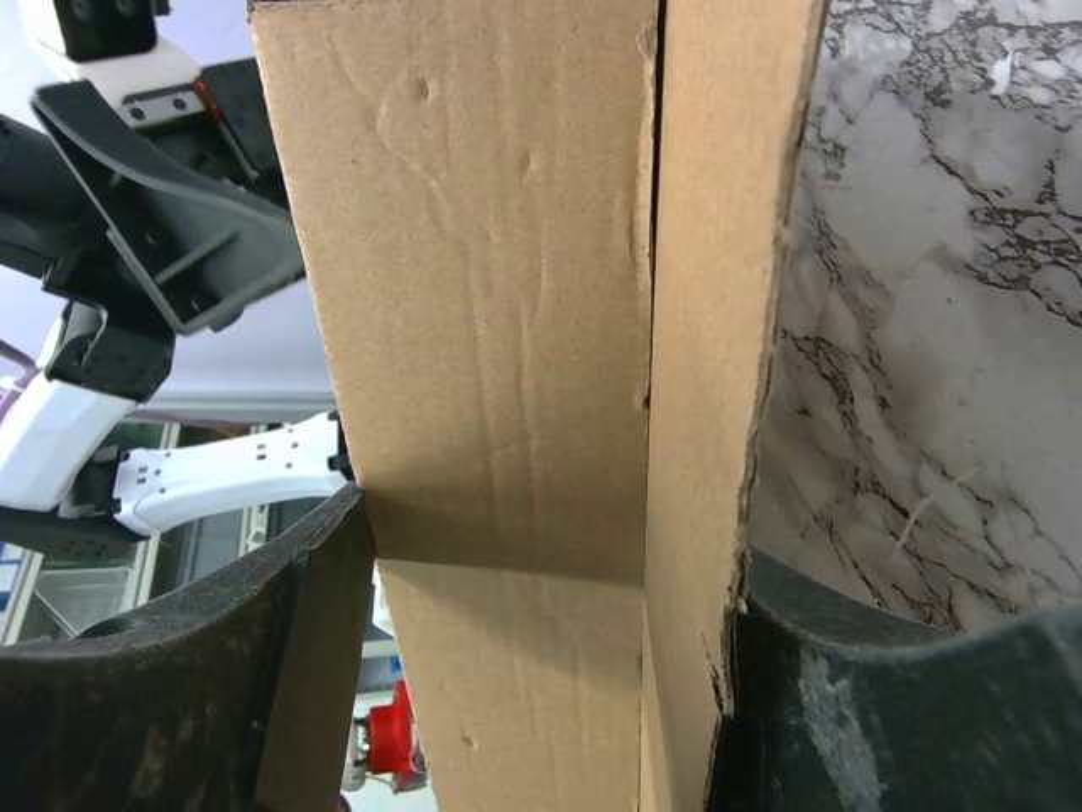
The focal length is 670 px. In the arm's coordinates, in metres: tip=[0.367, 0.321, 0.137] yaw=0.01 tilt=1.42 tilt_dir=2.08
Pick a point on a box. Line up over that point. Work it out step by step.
Box: at (550, 379)
Where the gripper would land: (923, 493)
Offset right in the picture ≈ 0.047 m (as if seen from straight overhead; perspective puts the point's pixel left of the landing spot)
Offset up in the picture ≈ 0.015 m
Picture right, in the arm's axes = (cos(yaw), sin(yaw)) = (cos(0.01), sin(0.01)) = (1.000, 0.010)
Picture up, in the arm's axes = (-sin(yaw), cos(yaw)) = (-0.010, 1.000)
Move = offset right * picture right + offset up * picture up = 0.047 * (1.000, 0.010) + 0.015 * (-0.010, 1.000) = (0.047, 0.015) m
Goal = tip + move = (0.367, 0.321) + (0.047, 0.015) = (0.414, 0.336) m
Distance to move = sqrt(0.047^2 + 0.015^2) = 0.049 m
Lined up already (within 0.02 m)? 0.049 >= 0.02, so no
